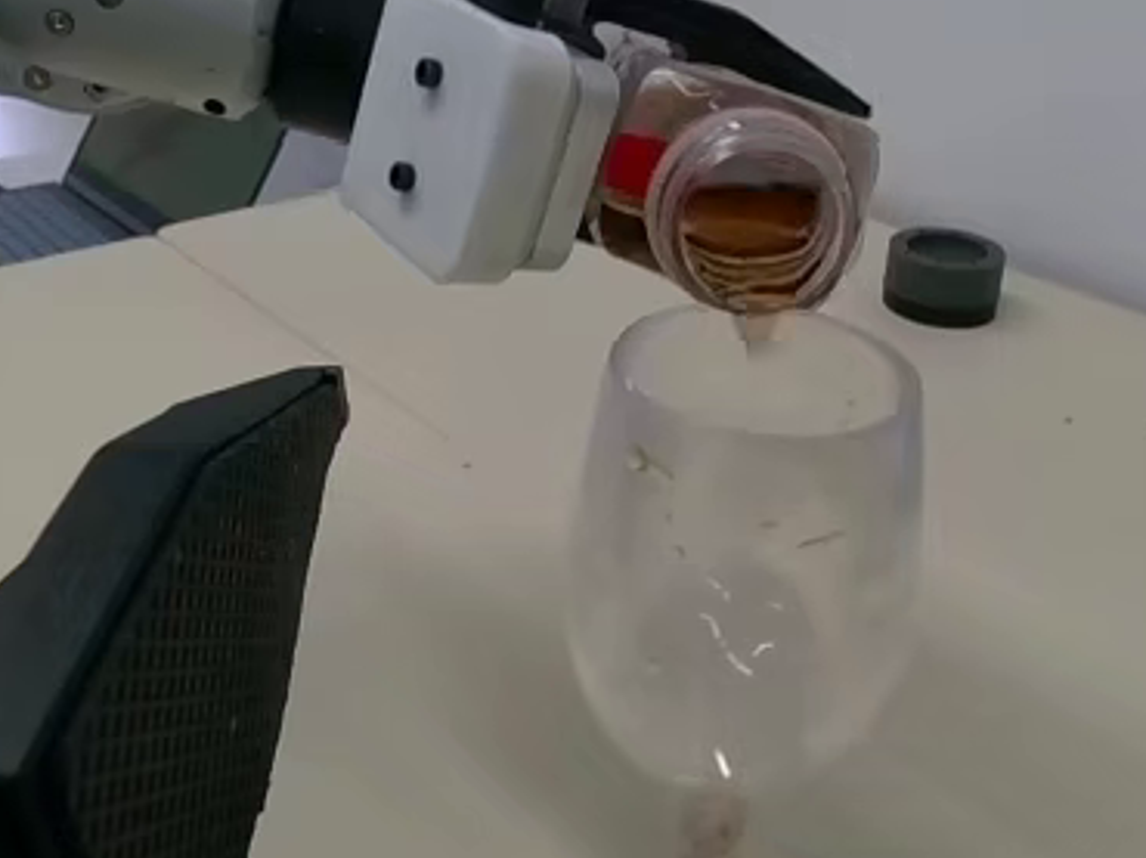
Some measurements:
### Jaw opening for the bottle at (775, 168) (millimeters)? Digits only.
52

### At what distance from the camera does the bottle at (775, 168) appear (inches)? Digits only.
9.0

